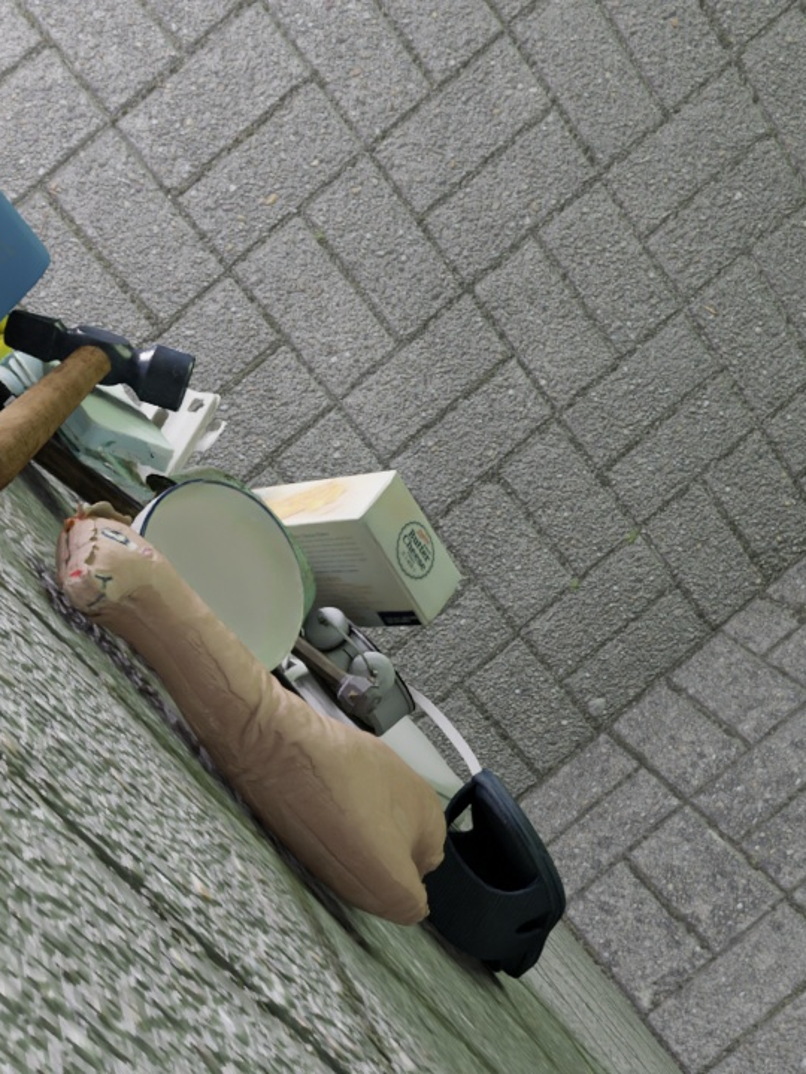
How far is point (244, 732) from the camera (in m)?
0.681
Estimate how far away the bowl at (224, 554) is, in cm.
95.1
